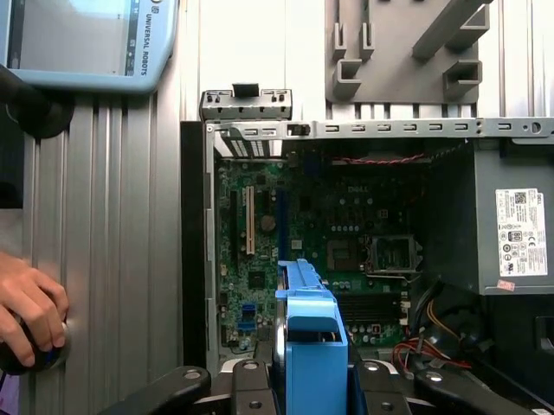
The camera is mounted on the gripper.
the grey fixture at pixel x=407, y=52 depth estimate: 0.46m.
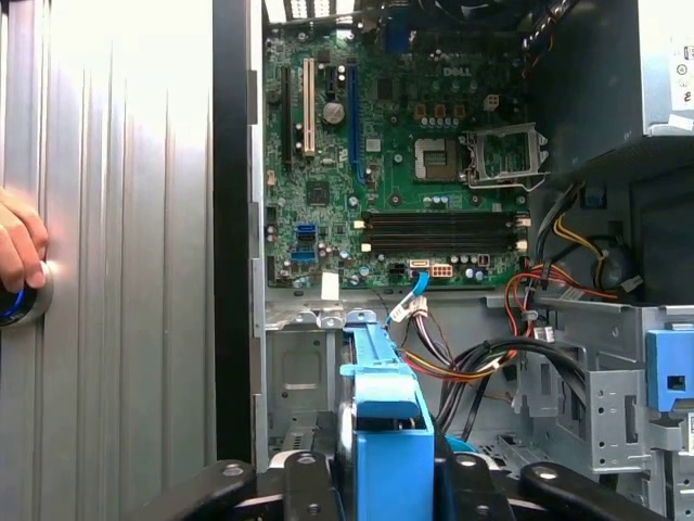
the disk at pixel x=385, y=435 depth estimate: 0.11m.
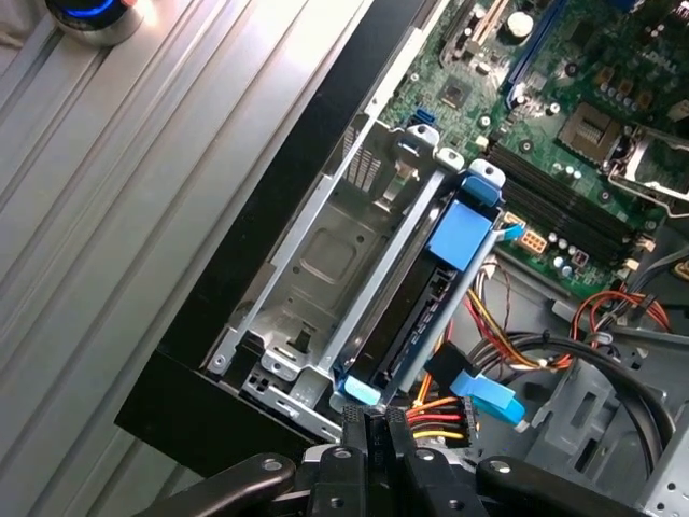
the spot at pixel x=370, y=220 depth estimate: 0.35m.
